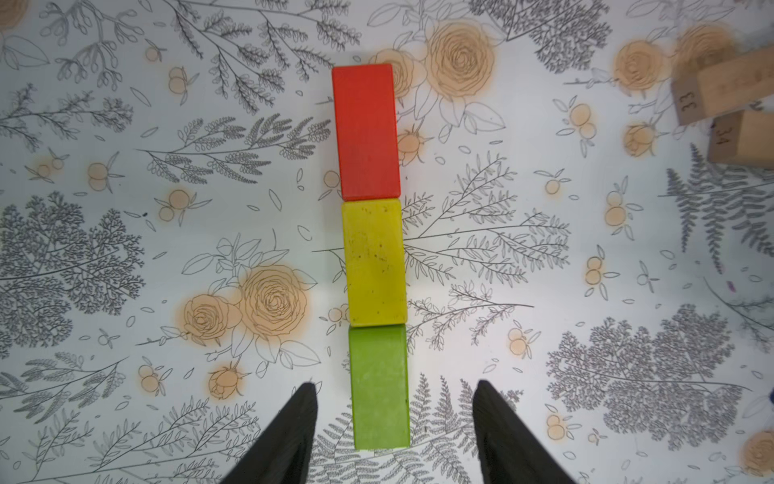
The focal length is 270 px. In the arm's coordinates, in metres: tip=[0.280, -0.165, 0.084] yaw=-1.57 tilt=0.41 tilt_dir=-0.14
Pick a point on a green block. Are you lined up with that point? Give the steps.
Green block: at (377, 343)
Where the gripper would land: (386, 340)
Gap right in the picture ≈ -0.004 m
Gap up in the picture ≈ -0.001 m
Picture right, in the arm's axes = (cos(yaw), sin(yaw)) = (cos(-1.57), sin(-1.57)) = (0.001, -1.000)
Picture up, in the arm's axes = (-sin(yaw), cos(yaw)) = (1.000, 0.001)
Move = gap right × picture right + gap up × picture up = -0.004 × (0.001, -1.000) + (-0.001) × (1.000, 0.001) = (-0.001, 0.004) m
Goal = tip + move = (0.280, -0.165) + (-0.001, 0.004) = (0.279, -0.161) m
Length of the move = √((-0.001)² + 0.004²) = 0.004 m
Lined up (within 0.02 m)? 0.004 < 0.02, so yes
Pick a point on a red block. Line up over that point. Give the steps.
Red block: at (364, 94)
Where the gripper would land: (386, 340)
Gap right in the picture ≈ -0.010 m
Gap up in the picture ≈ 0.113 m
Picture right, in the arm's axes = (cos(yaw), sin(yaw)) = (cos(-1.57), sin(-1.57)) = (0.001, -1.000)
Picture up, in the arm's axes = (-sin(yaw), cos(yaw)) = (1.000, 0.001)
Move = gap right × picture right + gap up × picture up = -0.010 × (0.001, -1.000) + 0.113 × (1.000, 0.001) = (0.113, 0.010) m
Goal = tip + move = (0.280, -0.165) + (0.113, 0.010) = (0.393, -0.155) m
Length of the move = √(0.113² + 0.010²) = 0.113 m
Lined up to begin with (within 0.02 m)? 0.113 ≥ 0.02, so no
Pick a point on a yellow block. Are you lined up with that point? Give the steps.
Yellow block: at (372, 217)
Where the gripper would land: (386, 340)
Gap right in the picture ≈ -0.006 m
Gap up in the picture ≈ 0.059 m
Picture right, in the arm's axes = (cos(yaw), sin(yaw)) = (cos(-1.57), sin(-1.57)) = (0.001, -1.000)
Picture up, in the arm's axes = (-sin(yaw), cos(yaw)) = (1.000, 0.001)
Move = gap right × picture right + gap up × picture up = -0.006 × (0.001, -1.000) + 0.059 × (1.000, 0.001) = (0.059, 0.006) m
Goal = tip + move = (0.280, -0.165) + (0.059, 0.006) = (0.339, -0.159) m
Length of the move = √(0.059² + 0.006²) = 0.059 m
Lined up (within 0.02 m)? 0.059 ≥ 0.02, so no
